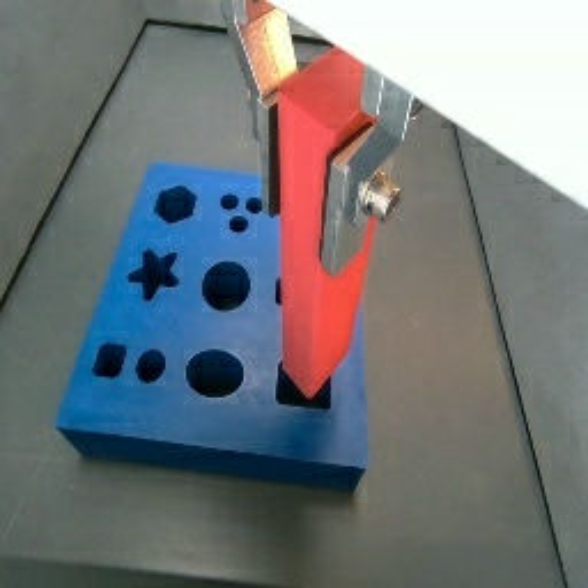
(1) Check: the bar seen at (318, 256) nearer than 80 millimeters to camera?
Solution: No.
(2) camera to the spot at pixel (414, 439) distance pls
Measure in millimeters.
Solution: 320 millimeters.
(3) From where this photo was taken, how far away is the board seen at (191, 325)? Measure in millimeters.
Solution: 302 millimeters.
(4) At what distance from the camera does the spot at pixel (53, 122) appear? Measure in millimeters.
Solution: 444 millimeters.
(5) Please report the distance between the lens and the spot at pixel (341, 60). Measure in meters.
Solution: 0.137 meters.
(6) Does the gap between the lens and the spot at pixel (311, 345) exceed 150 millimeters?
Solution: Yes.
